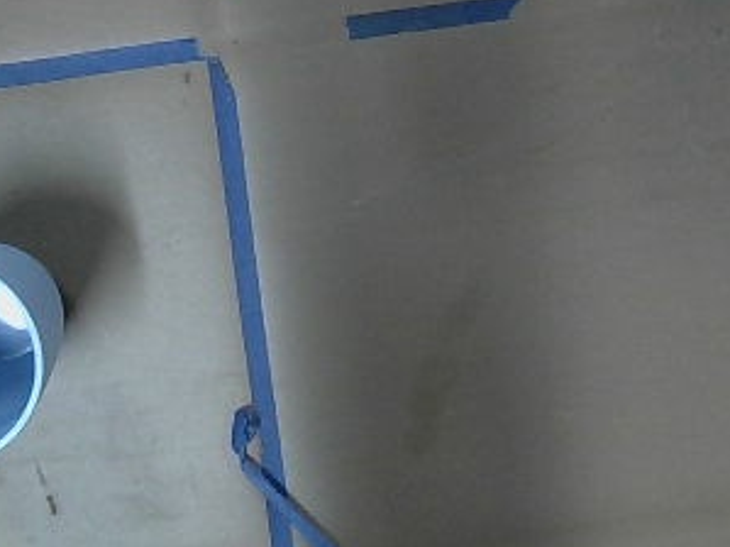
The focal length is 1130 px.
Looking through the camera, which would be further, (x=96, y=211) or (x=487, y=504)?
(x=487, y=504)

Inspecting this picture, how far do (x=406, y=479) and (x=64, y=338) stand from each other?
16.6cm

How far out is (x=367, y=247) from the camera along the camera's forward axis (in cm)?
49.6

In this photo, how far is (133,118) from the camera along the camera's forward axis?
1.569 feet

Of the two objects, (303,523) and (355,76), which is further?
(303,523)

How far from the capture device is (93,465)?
0.505m

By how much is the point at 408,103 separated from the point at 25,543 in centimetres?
26.4

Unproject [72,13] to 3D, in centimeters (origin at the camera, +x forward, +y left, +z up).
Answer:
(46.8, 12.4, 11.1)

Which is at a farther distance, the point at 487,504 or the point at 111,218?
the point at 487,504

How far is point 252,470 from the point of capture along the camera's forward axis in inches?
20.04

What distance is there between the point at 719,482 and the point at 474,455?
11.0 centimetres

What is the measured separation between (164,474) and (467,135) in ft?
0.665

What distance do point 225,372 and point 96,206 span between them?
9.3cm

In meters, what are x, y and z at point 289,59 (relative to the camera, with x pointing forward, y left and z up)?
(0.479, 0.032, 0.091)

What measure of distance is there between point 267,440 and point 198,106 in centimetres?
15.3

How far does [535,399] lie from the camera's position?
1.689 feet

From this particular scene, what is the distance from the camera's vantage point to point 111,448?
19.86 inches

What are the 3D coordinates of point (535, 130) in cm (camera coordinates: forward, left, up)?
(49.3, -7.3, 6.1)

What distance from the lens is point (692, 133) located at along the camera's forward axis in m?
0.498

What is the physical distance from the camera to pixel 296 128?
48.5 centimetres

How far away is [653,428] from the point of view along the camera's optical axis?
1.711ft
